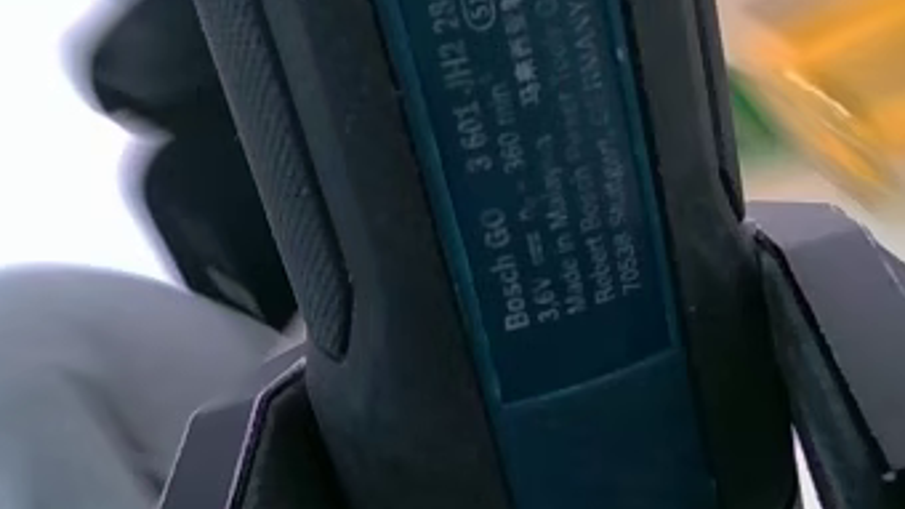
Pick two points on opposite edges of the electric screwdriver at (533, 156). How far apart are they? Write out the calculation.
Actual span ≈ 3.1 cm
Opposite edges: (266, 202), (730, 123)
Apparent span = √((730 - 266)² + (202 - 123)²) = 471 px
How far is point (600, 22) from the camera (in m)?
0.06
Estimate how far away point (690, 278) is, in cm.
6.9
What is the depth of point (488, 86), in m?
0.06
